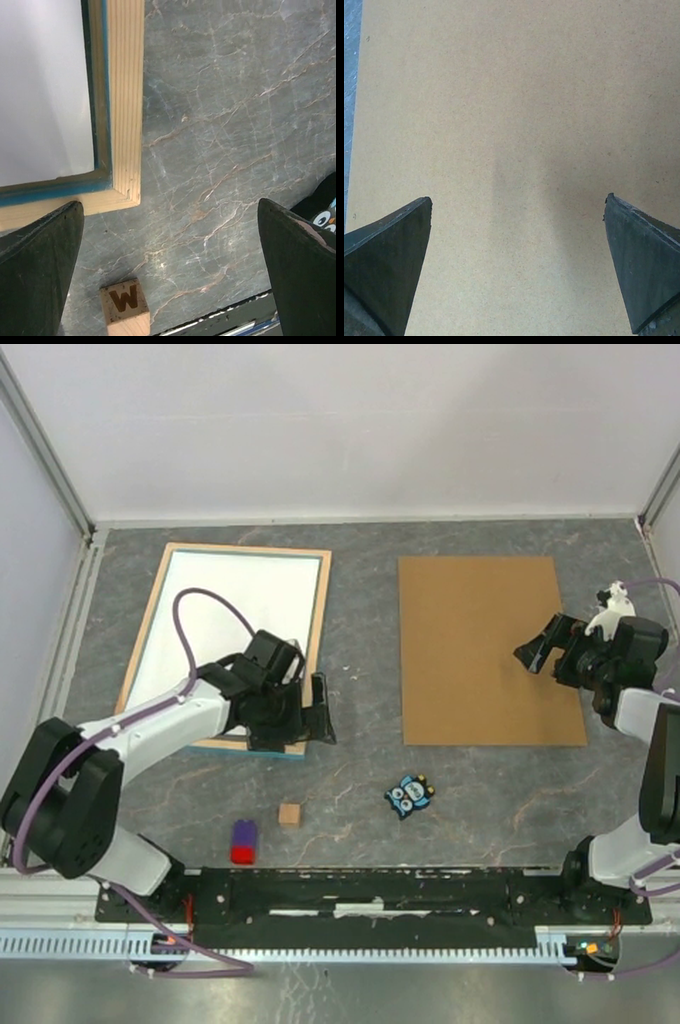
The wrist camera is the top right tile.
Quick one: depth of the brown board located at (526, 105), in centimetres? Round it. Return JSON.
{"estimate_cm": 21}
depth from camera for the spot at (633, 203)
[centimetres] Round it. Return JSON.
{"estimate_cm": 17}
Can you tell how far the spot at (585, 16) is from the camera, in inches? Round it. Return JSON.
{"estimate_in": 8}
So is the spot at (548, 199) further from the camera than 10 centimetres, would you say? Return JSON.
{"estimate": true}
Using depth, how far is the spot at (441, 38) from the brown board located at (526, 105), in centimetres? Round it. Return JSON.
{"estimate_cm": 11}
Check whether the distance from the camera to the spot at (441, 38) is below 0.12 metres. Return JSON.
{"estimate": false}
